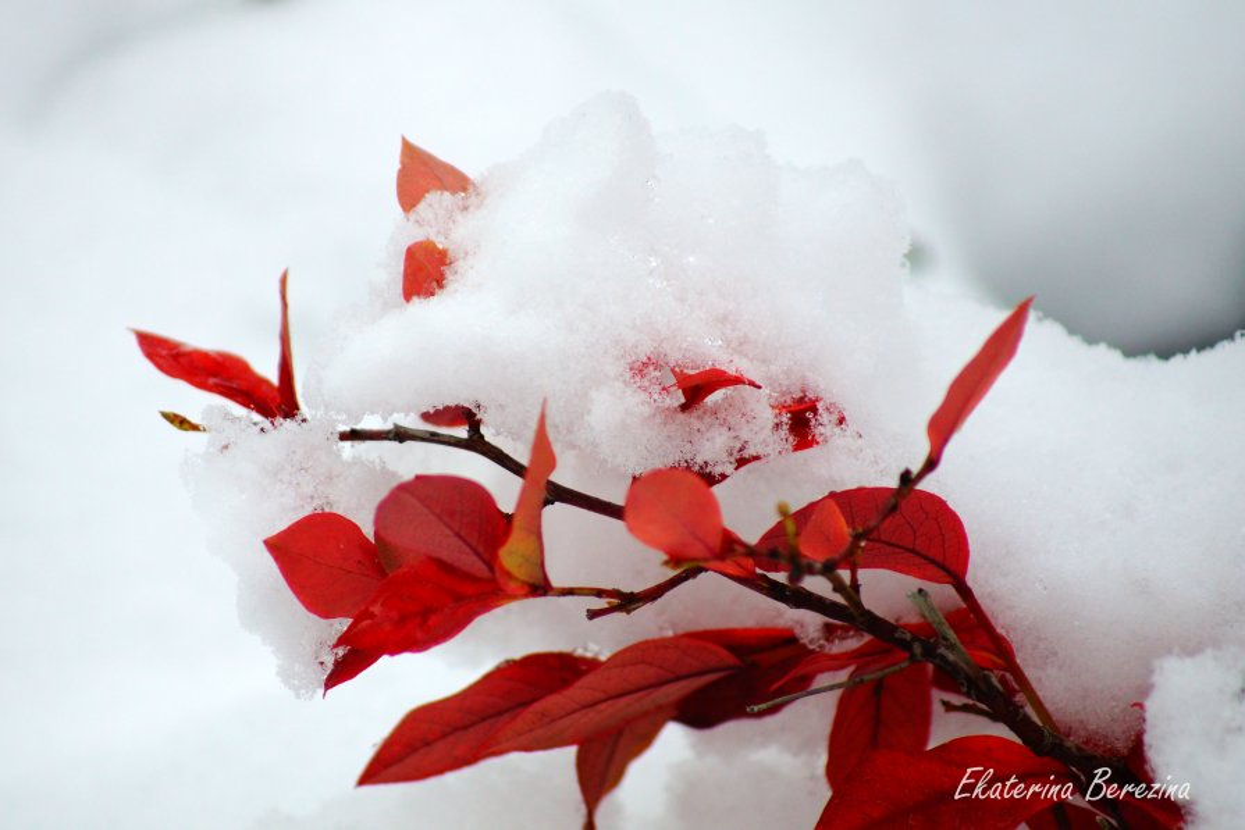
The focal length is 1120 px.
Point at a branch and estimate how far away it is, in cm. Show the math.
Location: (487, 452)
Opposite edges: (342, 430), (621, 508)
Span in pixels = √((621 − 342)² + (508 − 430)²) = 290 px
Physical span ≈ 5.3 cm
Depth = focal length × physical span / span in pixels = 1120 × 5.3 / 290 = 20.5 cm
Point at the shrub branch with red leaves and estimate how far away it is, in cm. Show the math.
Location: (686, 673)
Opposite edges: (169, 415), (1178, 815)
Span in pixels = √((1178 − 169)² + (815 − 415)²) = 1085 px
Physical span ≈ 18.6 cm
Depth = focal length × physical span / span in pixels = 1120 × 18.6 / 1085 = 19.2 cm
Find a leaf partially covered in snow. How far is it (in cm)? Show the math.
Location: (977, 380)
Opposite edges: (929, 459), (1032, 298)
Span in pixels = √((1032 − 929)² + (459 − 298)²) = 191 px
Physical span ≈ 2.7 cm
Depth = focal length × physical span / span in pixels = 1120 × 2.7 / 191 = 15.8 cm
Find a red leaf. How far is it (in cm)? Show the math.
Location: (618, 693)
Opposite edges: (490, 748), (726, 651)
Span in pixels = √((726 − 490)² + (748 − 651)²) = 255 px
Physical span ≈ 4.4 cm
Depth = focal length × physical span / span in pixels = 1120 × 4.4 / 255 = 19.3 cm
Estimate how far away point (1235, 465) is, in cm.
21.4
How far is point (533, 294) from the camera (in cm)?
20.4
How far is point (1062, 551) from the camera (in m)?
0.209
